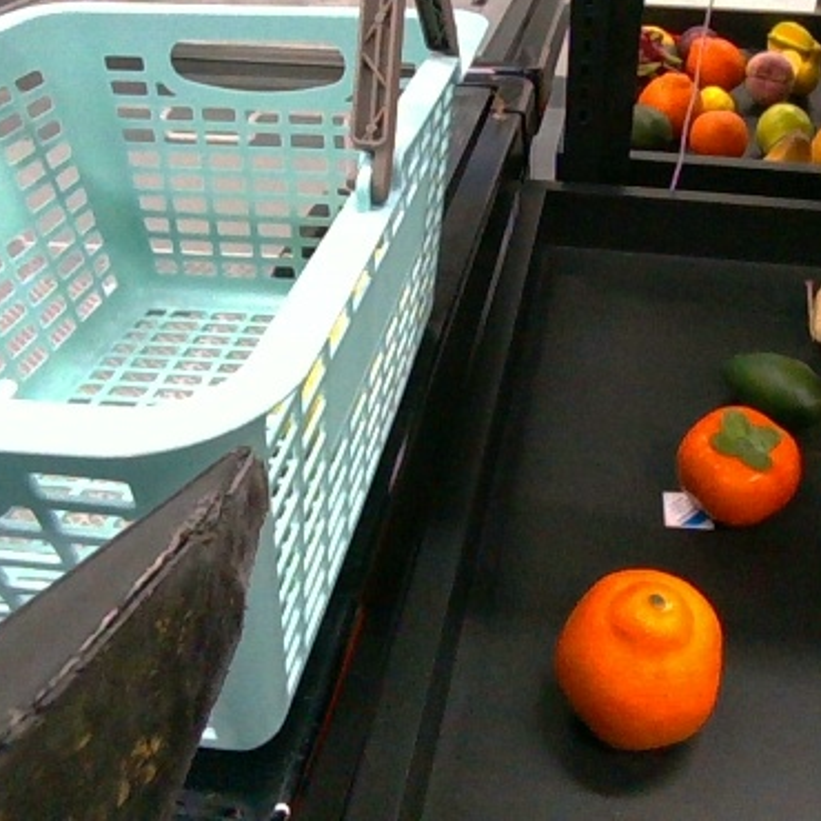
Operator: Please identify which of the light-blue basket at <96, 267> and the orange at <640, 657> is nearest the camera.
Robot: the orange
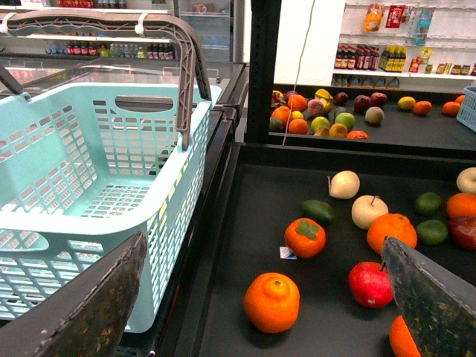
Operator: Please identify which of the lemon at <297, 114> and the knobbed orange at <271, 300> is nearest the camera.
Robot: the knobbed orange
